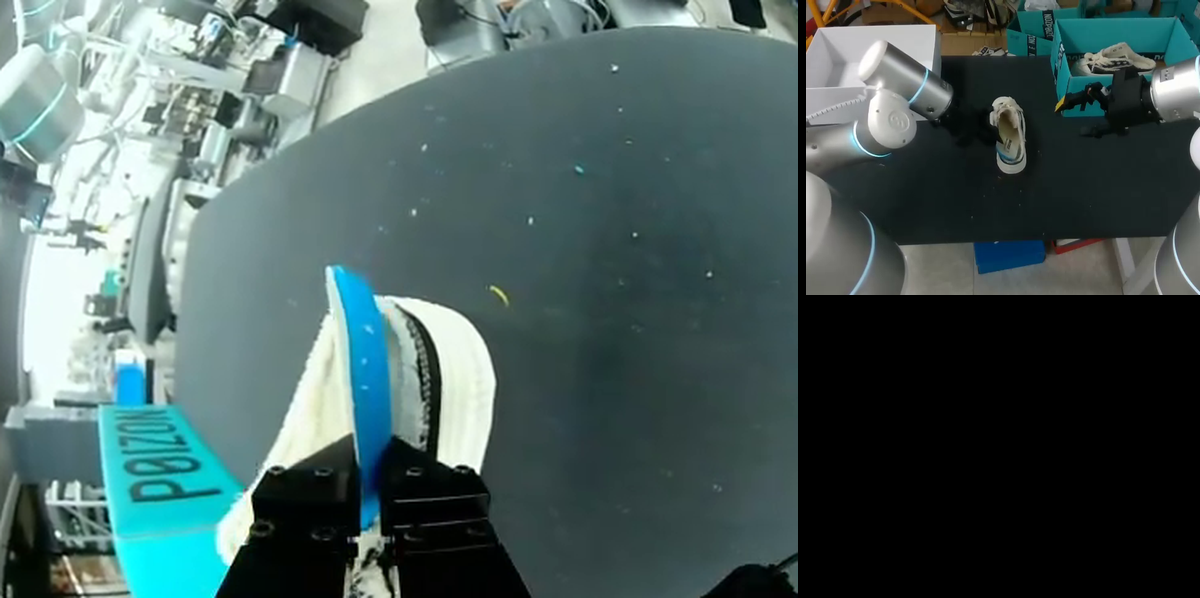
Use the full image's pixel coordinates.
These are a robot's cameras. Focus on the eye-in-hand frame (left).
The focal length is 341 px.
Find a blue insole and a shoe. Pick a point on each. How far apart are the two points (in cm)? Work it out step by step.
Blue insole: at (356, 348), depth ≈ 9.9 cm
Shoe: at (464, 393), depth ≈ 11.7 cm
Offset across the image ≈ 4.2 cm
Depth offset = 11.7 - 9.9 = 1.8 cm
Distance = √(offset across the image² + depth offset²) = √(4.2² + 1.8²) = 4.6 cm
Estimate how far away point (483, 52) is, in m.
0.628
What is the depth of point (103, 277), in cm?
321.9
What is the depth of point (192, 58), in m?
1.389
